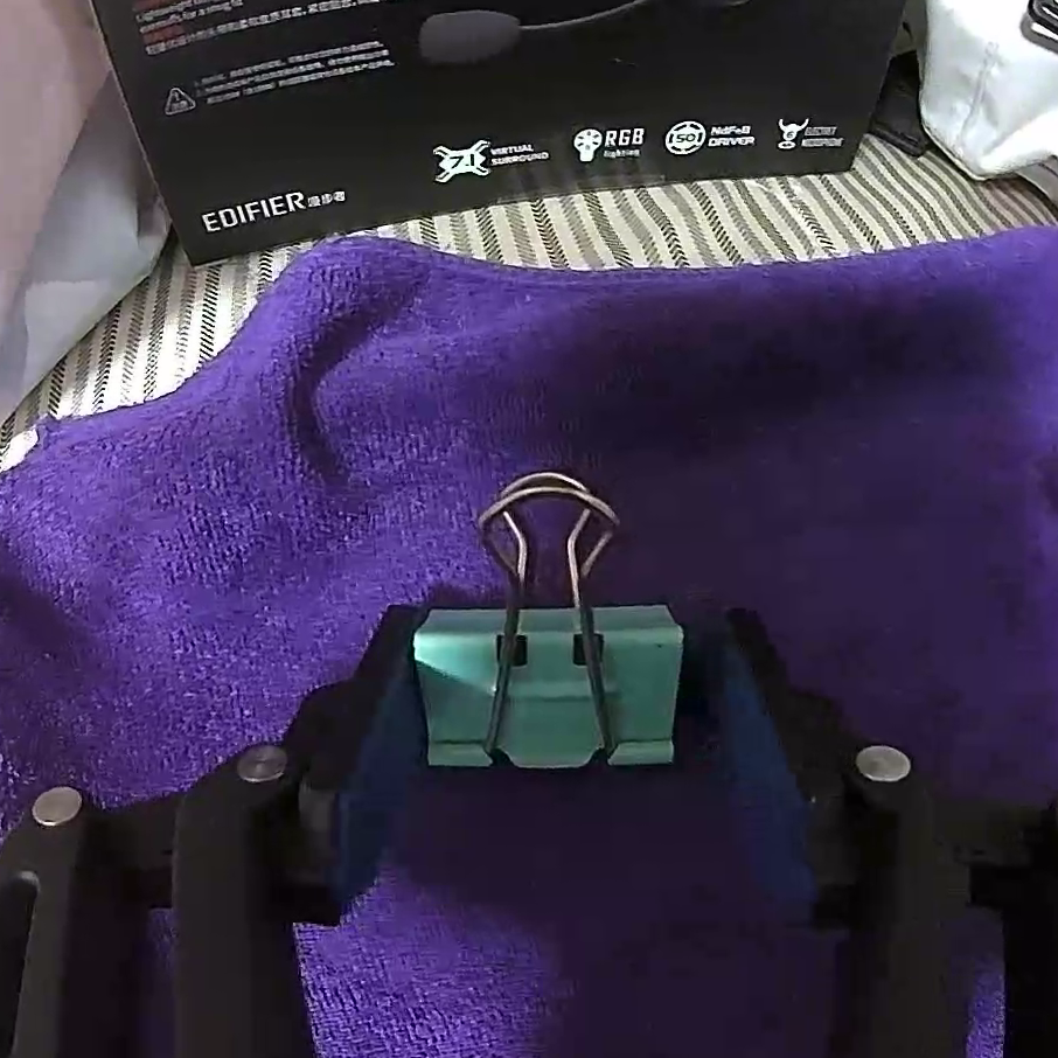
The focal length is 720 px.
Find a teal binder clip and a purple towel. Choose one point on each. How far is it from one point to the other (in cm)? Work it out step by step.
Teal binder clip: pixel (521, 684), depth ≈ 10.4 cm
Purple towel: pixel (858, 452), depth ≈ 14.4 cm
Gap across the image ≈ 7.7 cm
Depth gap = 14.4 - 10.4 = 4.0 cm
Total distance = √(gap across the image² + depth gap²) = √(7.7² + 4.0²) = 8.7 cm
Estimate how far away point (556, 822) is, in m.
0.105
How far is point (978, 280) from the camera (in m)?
0.139
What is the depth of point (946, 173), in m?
0.216
